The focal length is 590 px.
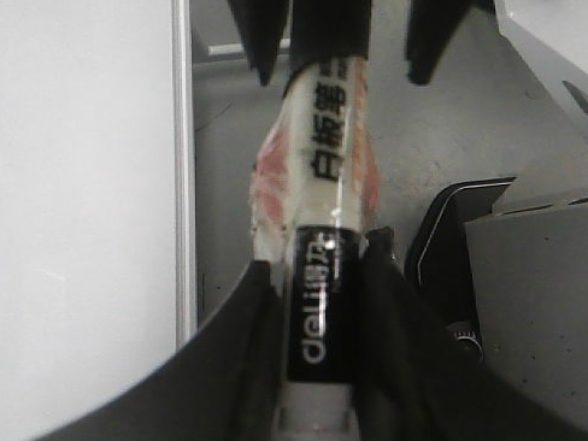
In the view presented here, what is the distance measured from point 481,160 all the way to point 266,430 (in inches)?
43.15

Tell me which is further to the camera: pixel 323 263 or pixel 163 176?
pixel 163 176

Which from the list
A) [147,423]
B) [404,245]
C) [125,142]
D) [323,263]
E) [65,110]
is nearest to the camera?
[147,423]

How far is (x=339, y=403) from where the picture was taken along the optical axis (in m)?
0.112

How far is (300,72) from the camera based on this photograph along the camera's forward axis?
0.129 meters

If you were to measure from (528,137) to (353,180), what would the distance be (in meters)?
1.094

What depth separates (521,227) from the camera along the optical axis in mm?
719

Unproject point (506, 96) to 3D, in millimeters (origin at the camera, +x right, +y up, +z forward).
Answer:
(421, 244, 1137)

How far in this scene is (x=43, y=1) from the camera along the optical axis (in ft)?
1.231

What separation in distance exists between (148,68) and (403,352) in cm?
39.4

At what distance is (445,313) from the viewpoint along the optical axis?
3.083ft

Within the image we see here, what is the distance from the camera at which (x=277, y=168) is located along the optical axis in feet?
0.428

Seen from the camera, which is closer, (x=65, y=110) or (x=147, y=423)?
(x=147, y=423)

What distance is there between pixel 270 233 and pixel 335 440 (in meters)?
0.044

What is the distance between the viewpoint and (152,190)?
425 mm

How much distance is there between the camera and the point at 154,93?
0.439m

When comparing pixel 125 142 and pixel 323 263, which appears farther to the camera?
pixel 125 142

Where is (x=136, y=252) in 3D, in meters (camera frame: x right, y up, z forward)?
(-0.105, -0.021, 0.407)

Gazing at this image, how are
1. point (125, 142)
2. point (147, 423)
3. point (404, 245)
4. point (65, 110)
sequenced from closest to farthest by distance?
point (147, 423), point (65, 110), point (125, 142), point (404, 245)

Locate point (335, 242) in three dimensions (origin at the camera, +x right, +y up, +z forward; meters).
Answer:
(0.008, -0.004, 0.118)

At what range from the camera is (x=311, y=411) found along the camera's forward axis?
0.112m

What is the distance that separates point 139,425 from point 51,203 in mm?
324

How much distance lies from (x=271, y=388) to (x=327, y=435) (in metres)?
0.018
